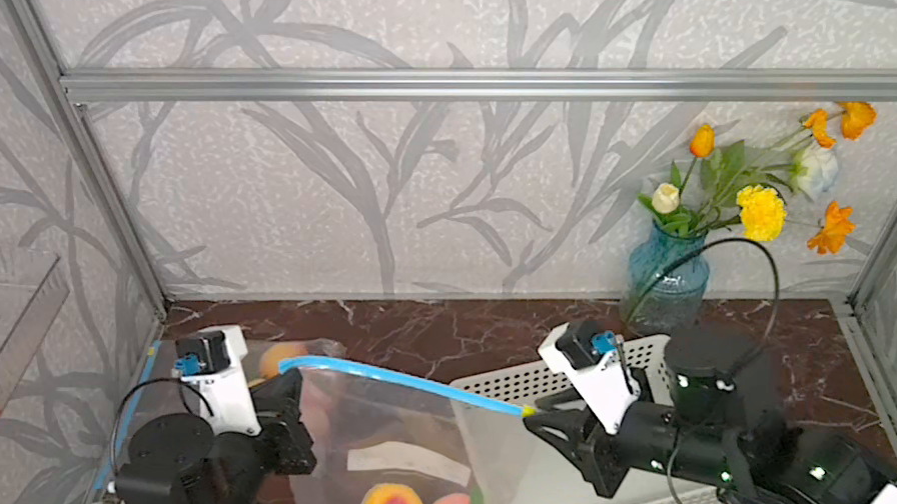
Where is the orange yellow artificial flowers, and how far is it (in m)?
(747, 191), 0.946 m
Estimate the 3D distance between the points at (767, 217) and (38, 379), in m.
0.964
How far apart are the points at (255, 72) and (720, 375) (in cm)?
75.7
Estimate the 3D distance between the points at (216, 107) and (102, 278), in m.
0.322
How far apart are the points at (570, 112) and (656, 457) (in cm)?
61.2
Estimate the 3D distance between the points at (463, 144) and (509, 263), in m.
0.236
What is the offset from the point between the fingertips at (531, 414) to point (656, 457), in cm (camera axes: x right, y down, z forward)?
9.1, 2.7, -10.4
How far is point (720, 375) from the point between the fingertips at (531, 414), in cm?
22.0
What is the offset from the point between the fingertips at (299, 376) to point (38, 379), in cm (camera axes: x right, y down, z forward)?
-40.0, 0.9, 24.9
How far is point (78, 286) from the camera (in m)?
1.052
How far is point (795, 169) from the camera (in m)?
1.048
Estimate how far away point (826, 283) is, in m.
1.264
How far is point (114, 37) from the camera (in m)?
0.931
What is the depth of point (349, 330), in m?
1.200
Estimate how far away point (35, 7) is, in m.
0.883
